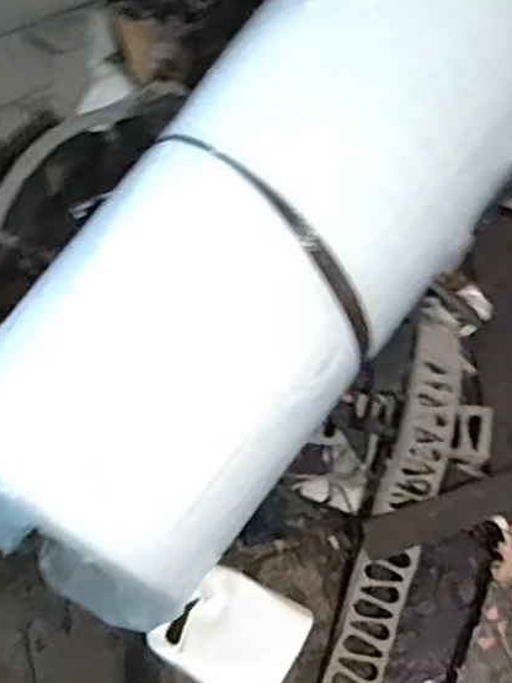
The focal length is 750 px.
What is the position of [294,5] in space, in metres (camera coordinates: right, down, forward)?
(0.062, -0.541, 1.212)

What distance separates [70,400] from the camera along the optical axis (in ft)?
3.31

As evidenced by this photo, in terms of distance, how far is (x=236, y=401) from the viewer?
106.9 cm

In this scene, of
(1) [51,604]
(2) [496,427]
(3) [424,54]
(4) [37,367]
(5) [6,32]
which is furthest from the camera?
(5) [6,32]

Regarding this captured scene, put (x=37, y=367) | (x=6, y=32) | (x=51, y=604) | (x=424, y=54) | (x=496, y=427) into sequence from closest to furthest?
(x=37, y=367) < (x=424, y=54) < (x=51, y=604) < (x=496, y=427) < (x=6, y=32)

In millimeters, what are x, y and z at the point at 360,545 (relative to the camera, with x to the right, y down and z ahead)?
(190, 376, 1377)

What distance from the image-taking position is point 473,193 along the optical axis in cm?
129.0

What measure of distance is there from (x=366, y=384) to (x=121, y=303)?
0.59m

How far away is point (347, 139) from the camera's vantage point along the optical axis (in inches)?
49.64

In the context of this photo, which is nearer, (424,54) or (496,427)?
(424,54)

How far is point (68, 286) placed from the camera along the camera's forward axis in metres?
1.03

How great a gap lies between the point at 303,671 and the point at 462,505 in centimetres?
40.9

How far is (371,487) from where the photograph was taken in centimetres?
140.0

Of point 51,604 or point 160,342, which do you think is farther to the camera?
point 51,604

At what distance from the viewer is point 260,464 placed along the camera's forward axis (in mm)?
1095

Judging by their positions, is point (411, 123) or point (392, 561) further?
point (392, 561)

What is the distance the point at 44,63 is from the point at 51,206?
0.40m

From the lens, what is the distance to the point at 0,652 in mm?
1271

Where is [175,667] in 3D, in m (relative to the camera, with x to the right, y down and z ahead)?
(-0.133, 0.539, 1.221)

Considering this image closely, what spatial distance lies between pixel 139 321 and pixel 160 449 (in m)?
0.18

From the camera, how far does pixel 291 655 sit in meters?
1.25

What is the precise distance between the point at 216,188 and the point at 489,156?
0.51 metres

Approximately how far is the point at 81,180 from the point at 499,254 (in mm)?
946
